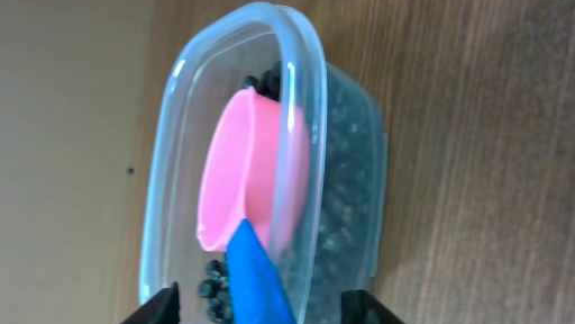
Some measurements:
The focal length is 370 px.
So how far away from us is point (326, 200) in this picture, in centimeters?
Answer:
about 15 centimeters
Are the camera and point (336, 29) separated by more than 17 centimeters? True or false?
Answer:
true
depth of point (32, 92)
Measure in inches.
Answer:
about 16 inches
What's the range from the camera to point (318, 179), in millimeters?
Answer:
about 117 millimeters
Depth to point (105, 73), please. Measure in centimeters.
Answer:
about 45 centimeters
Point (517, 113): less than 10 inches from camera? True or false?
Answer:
true
